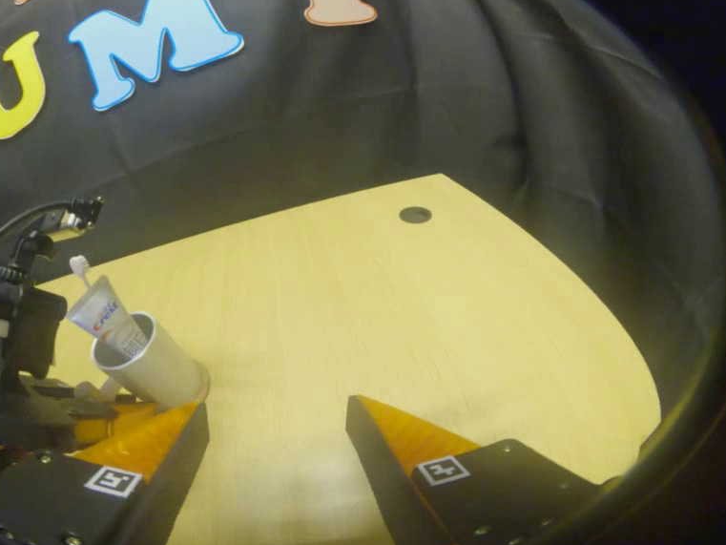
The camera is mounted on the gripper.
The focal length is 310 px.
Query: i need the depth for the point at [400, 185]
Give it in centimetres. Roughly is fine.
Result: Close to 61 centimetres.
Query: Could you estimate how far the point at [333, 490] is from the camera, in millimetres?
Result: 205 millimetres or so.
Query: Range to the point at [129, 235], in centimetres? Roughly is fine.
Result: It's 54 centimetres away.
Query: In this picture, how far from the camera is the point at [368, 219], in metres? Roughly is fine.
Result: It's roughly 0.52 metres from the lens.
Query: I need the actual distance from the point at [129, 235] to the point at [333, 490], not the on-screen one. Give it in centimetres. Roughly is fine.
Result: About 69 centimetres.
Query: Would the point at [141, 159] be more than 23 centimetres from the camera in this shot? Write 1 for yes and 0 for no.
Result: 1
